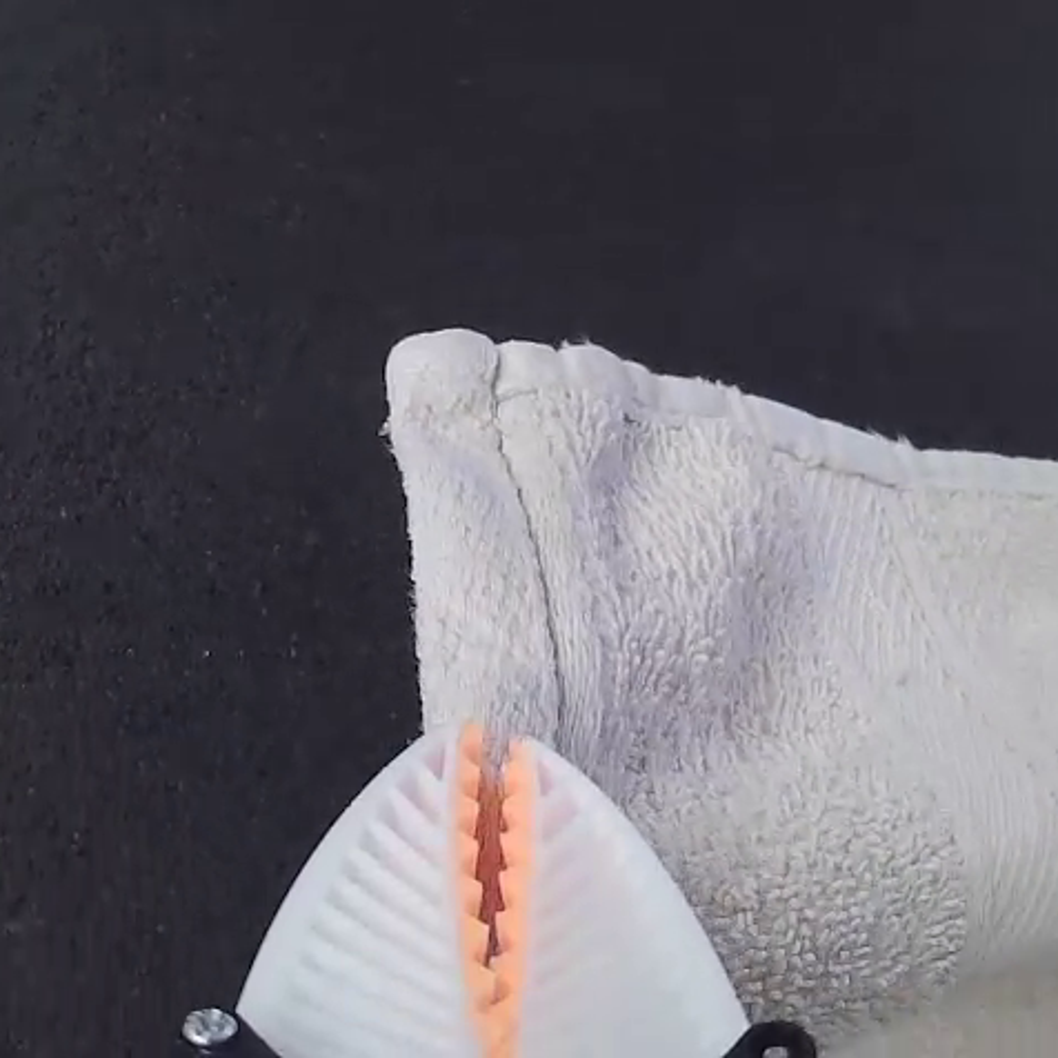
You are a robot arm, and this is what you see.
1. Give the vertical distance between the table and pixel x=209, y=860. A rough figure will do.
0cm
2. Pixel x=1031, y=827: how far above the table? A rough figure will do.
7cm
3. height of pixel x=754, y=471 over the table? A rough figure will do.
6cm
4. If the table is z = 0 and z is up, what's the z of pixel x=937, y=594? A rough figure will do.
6cm
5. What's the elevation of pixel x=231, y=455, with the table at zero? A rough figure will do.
0cm
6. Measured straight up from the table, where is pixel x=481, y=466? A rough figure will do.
6cm
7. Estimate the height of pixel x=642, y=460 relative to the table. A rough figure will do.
6cm
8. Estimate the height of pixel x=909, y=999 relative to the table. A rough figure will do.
6cm
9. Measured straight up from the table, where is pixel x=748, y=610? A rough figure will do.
6cm
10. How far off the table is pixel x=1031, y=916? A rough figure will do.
7cm
